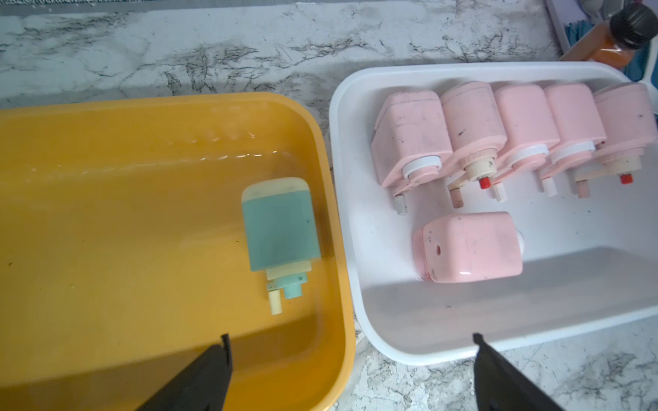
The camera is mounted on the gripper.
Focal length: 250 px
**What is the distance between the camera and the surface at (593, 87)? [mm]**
270 millimetres

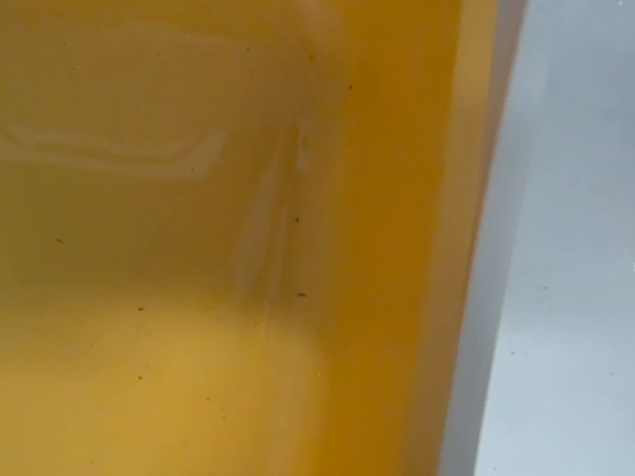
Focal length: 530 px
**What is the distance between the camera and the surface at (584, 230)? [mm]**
177 millimetres

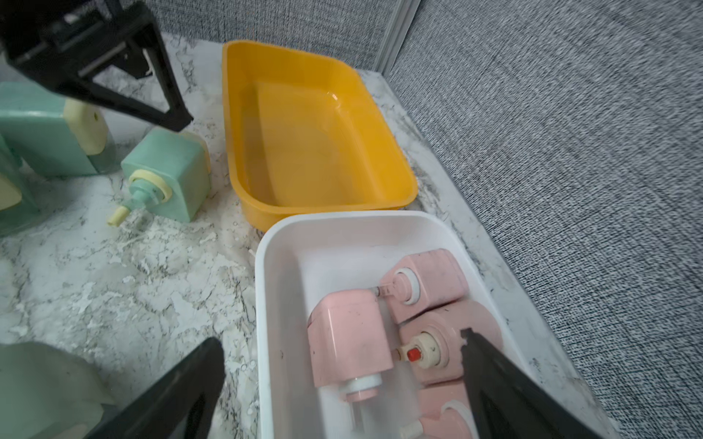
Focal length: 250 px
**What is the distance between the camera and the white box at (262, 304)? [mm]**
202 millimetres

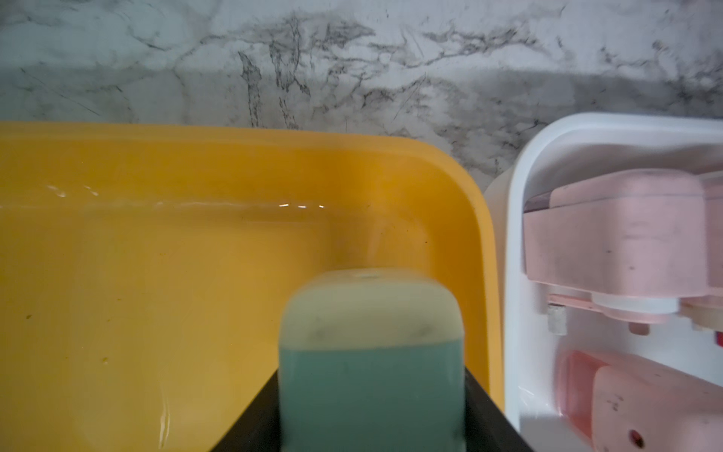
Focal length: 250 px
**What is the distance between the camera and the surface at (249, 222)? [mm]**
182 millimetres

